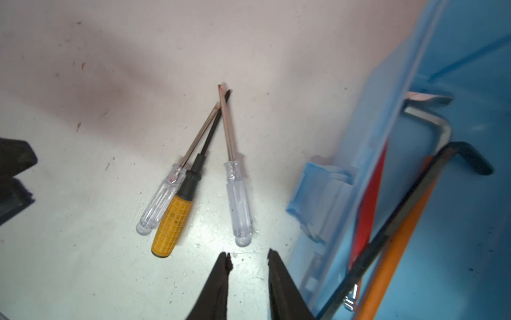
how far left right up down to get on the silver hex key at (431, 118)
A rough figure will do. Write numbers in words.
right: sixteen centimetres, up: five centimetres
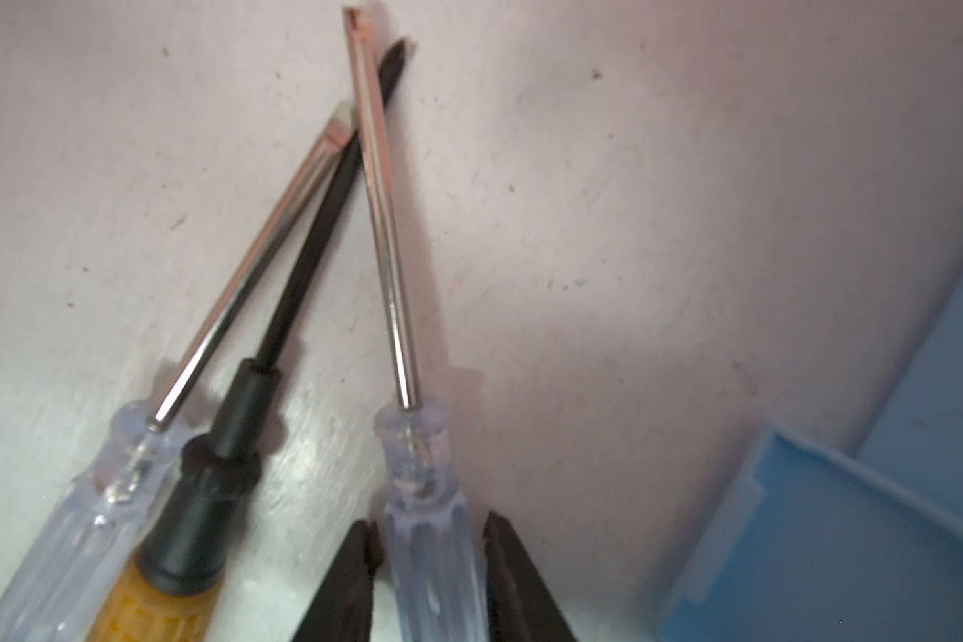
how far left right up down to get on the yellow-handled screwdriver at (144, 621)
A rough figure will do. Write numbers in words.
left: five centimetres, down: zero centimetres
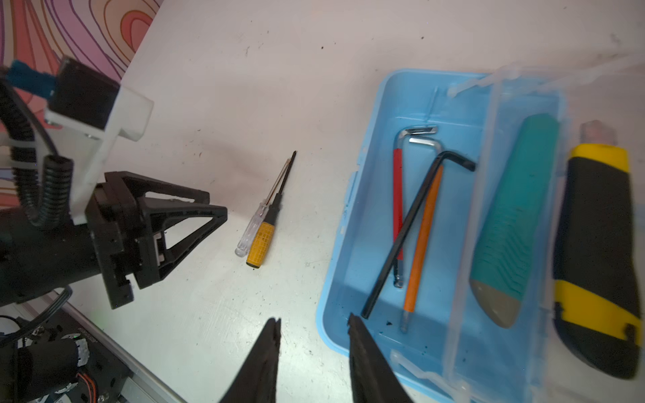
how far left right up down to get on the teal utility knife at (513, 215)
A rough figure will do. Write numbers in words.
right: fifteen centimetres, up: zero centimetres
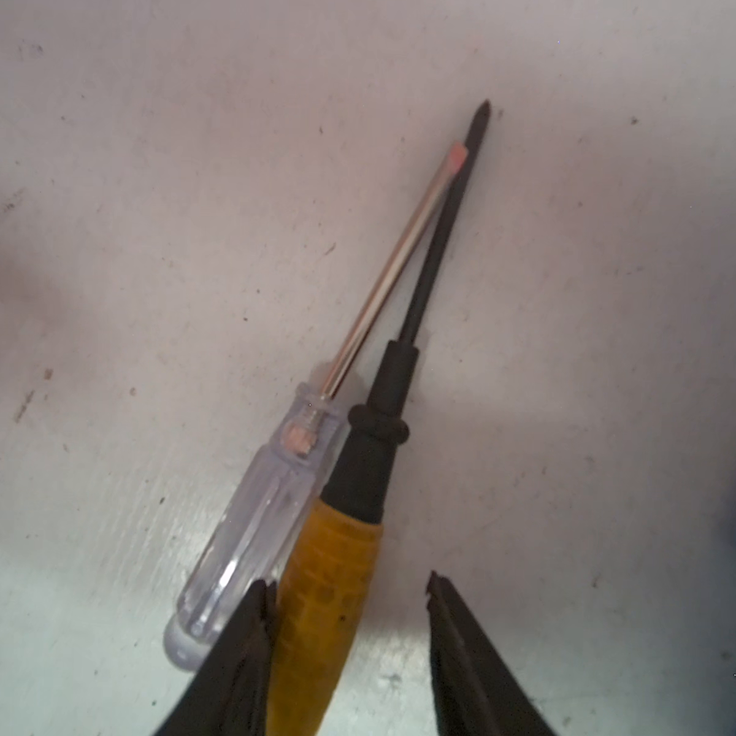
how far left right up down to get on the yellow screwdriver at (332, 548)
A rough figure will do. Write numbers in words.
left: zero centimetres, up: one centimetre
